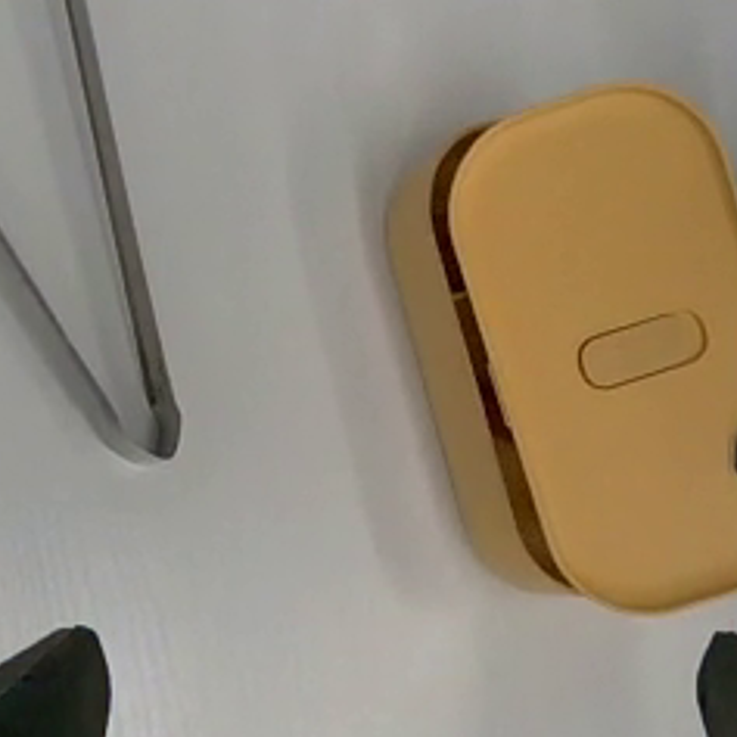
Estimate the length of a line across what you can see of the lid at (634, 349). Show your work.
Actual span ~ 18.7 cm
Opposite edges: (558, 105), (711, 591)
Span in pixels = sqrt((711 - 558)**2 + (591 - 105)**2) = 510 px
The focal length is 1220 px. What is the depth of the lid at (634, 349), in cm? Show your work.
Distance = focal length * actual span / span in pixels = 1220 * 18.7 / 510 = 44.7 cm
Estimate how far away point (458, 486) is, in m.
0.482
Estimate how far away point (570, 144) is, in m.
0.444
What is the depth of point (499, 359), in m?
0.439
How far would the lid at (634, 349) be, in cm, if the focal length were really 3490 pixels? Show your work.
Distance = focal length * actual span / span in pixels = 3490 * 18.7 / 510 = 128.0 cm
